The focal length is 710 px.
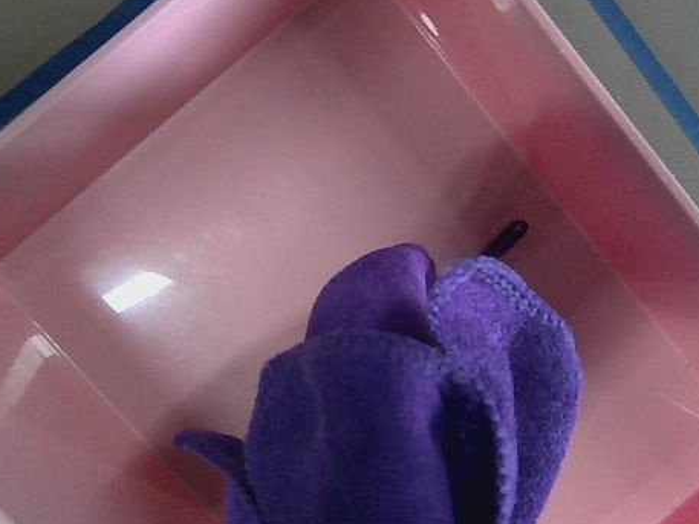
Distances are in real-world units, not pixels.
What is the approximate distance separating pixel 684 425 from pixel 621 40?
19.2 cm

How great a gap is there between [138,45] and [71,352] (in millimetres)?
165

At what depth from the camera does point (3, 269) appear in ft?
1.065

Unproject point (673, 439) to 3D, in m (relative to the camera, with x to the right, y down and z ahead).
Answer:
(0.162, 0.088, 0.352)

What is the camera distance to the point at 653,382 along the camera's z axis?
348 mm

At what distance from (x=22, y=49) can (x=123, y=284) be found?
11.5cm

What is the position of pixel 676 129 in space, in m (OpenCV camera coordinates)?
(0.159, -0.064, 0.336)

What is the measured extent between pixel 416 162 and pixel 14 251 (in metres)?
0.187

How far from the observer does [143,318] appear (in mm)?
331

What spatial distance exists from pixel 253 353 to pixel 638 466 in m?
0.199

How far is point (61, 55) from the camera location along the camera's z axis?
12.54 inches

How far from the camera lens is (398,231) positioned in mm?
331

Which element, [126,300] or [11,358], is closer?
[11,358]

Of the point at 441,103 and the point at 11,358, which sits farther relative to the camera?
the point at 441,103

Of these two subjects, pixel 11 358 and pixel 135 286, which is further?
pixel 135 286

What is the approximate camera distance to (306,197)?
327mm

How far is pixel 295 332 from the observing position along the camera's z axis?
0.334m

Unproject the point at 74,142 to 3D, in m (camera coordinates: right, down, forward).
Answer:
(-0.102, -0.044, 0.263)

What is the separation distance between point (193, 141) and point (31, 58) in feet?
0.265

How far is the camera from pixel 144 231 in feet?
1.068

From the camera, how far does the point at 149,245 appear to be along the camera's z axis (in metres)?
0.326
